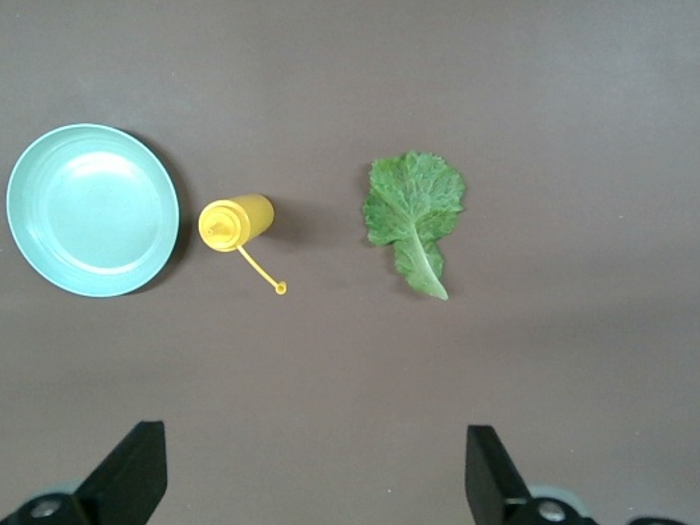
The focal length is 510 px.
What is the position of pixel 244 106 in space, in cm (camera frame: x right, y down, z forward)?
(-12.0, -17.8, 58.3)

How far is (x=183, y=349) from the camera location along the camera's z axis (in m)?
0.64

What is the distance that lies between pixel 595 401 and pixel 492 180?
0.31m

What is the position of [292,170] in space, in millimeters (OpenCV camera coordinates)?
(-67, -108, 597)

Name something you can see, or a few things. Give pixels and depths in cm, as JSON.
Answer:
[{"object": "lettuce", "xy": [415, 211], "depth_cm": 58.3}]

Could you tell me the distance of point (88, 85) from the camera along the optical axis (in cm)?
58.2

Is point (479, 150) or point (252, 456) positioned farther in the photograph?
point (252, 456)

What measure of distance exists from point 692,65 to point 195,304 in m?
0.64

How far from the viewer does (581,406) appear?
0.65 metres

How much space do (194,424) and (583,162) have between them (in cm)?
57.7

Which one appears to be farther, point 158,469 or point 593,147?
point 593,147

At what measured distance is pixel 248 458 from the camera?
2.200 feet

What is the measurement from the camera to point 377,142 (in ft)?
1.93

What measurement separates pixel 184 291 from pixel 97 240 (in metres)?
0.12

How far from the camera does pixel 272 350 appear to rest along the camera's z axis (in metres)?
0.64

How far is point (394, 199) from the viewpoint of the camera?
580mm

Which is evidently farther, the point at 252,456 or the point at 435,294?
the point at 252,456

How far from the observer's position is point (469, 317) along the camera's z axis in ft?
2.06
